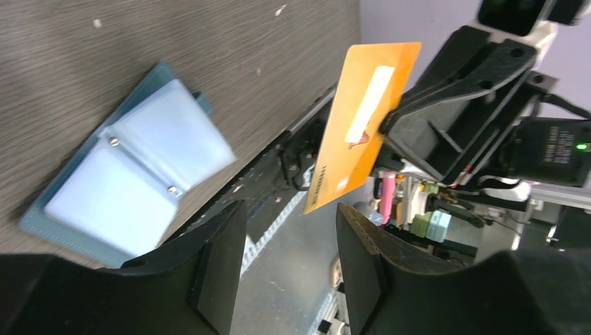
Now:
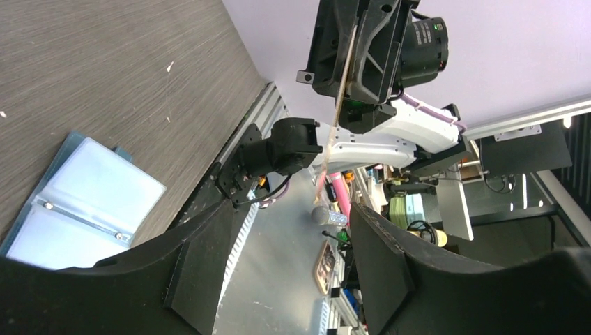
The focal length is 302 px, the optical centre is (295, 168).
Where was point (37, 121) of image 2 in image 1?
[129, 41]
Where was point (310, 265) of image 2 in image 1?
[331, 256]
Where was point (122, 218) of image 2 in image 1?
[179, 173]
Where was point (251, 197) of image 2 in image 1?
[306, 176]
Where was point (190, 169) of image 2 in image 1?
[260, 133]
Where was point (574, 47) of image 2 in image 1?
out of view
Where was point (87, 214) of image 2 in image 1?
[149, 160]
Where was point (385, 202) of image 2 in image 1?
[422, 212]
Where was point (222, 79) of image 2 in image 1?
[325, 39]
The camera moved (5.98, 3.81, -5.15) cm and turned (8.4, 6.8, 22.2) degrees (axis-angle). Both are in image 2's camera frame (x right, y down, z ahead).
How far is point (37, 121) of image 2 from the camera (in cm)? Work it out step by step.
In image 1: (129, 41)
Lens distortion: small
Without the rotation = (129, 41) rotated by (-8.4, -6.8, -22.2) degrees = (56, 162)
Disparity in y = 162 - 121 = 41 px
Pixels from centre = 162 - 168 = -6 px
Depth = (focal length · move down - pixels from centre · move ahead) / disparity = (302 · 3.81 - (-6) · (-5.15)) / 41 = (1150.62 - 30.9) / 41 = 1119.72 / 41 = 27.3 cm
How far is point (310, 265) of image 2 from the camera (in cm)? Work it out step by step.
In image 1: (331, 256)
Lens distortion: small
Without the rotation = (331, 256) rotated by (-8.4, -6.8, -22.2) degrees = (337, 289)
Disparity in x = 337 - 310 = 27 px
Pixels from centre = 337 - 295 = 42 px
Depth = (focal length · move right - pixels from centre · move ahead) / disparity = (302 · 5.98 - 42 · (-5.15)) / 27 = (1805.96 - (-216.3)) / 27 = 2022.26 / 27 = 74.9 cm
